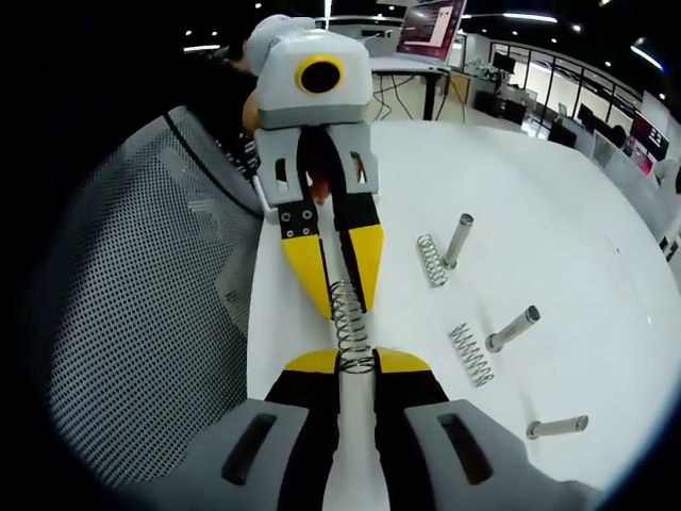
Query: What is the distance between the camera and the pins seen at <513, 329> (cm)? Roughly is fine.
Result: The depth of the pins seen at <513, 329> is 12 centimetres.
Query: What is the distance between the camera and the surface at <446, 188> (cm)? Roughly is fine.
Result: The depth of the surface at <446, 188> is 29 centimetres.
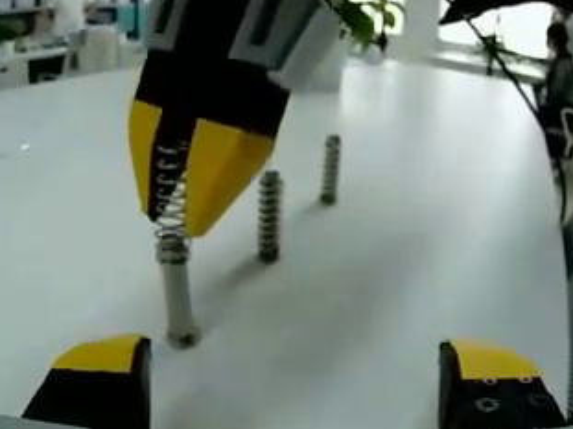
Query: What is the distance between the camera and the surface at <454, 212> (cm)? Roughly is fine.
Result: The depth of the surface at <454, 212> is 33 centimetres.
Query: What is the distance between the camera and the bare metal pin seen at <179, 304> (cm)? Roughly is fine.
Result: The depth of the bare metal pin seen at <179, 304> is 17 centimetres.
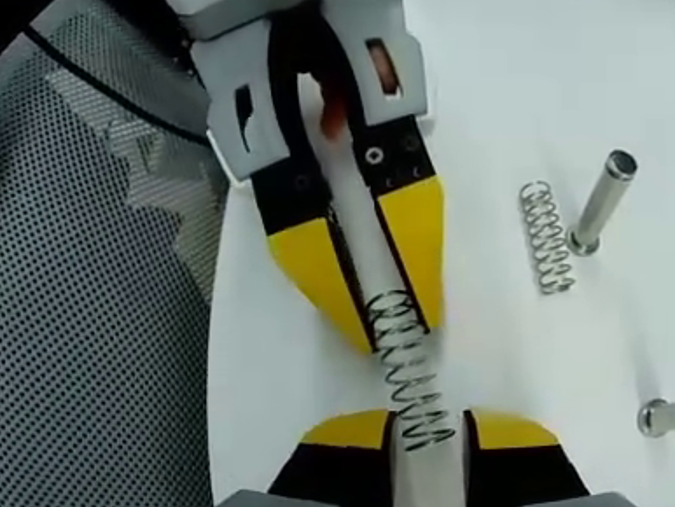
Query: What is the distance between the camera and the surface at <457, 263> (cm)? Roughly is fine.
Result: The depth of the surface at <457, 263> is 16 centimetres.
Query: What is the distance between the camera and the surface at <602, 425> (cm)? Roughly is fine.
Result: The depth of the surface at <602, 425> is 11 centimetres.
